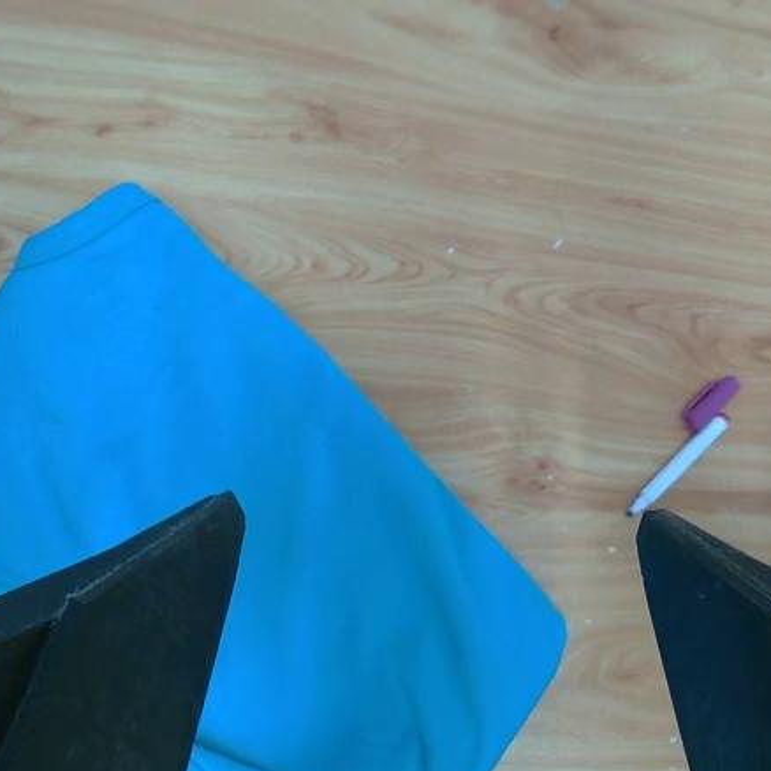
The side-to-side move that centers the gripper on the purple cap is 0.149 m right.
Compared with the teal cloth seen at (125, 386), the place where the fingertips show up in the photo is lower.
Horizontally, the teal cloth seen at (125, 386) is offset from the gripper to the left.
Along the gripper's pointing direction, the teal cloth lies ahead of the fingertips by 0.118 m.
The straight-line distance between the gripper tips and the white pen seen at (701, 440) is 0.277 m.
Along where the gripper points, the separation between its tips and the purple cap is 0.182 m.
